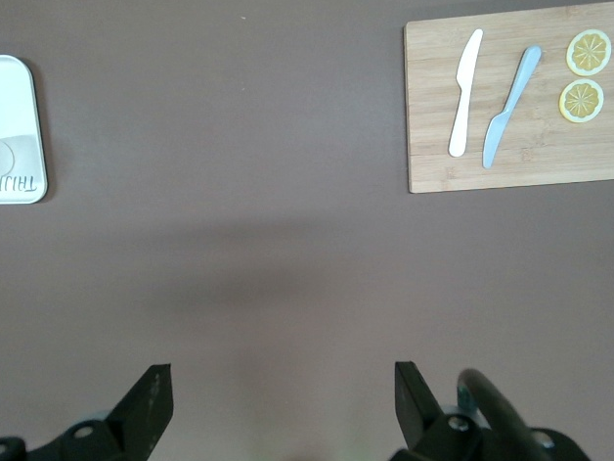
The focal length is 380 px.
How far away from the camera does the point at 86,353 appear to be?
0.645 meters

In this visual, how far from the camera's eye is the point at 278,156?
57.3 cm

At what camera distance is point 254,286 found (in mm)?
610

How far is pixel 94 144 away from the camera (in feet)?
1.911

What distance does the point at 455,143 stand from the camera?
0.539 metres

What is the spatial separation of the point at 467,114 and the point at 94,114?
1.820 ft

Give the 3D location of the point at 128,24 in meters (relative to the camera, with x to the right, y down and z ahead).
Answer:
(-0.261, -0.301, 0.549)

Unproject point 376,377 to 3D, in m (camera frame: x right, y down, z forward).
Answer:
(0.116, 0.244, 0.628)

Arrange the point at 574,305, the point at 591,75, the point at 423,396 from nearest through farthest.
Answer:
the point at 423,396
the point at 591,75
the point at 574,305

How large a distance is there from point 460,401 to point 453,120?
495 mm

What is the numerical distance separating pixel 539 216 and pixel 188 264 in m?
0.551

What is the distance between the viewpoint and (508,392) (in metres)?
0.622

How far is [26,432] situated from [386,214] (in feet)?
2.433

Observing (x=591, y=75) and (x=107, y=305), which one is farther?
(x=107, y=305)

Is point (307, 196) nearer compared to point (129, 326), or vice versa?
point (307, 196)

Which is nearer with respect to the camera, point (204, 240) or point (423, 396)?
point (423, 396)

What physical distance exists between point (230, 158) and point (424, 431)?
51.8 cm

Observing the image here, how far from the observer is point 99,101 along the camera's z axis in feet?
1.872

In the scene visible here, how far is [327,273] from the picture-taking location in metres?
0.601

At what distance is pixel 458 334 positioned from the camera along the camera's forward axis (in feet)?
1.995

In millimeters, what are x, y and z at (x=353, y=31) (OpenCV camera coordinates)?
(66, -283, 537)

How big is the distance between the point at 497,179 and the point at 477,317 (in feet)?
0.722

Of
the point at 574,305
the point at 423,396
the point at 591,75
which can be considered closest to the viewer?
the point at 423,396
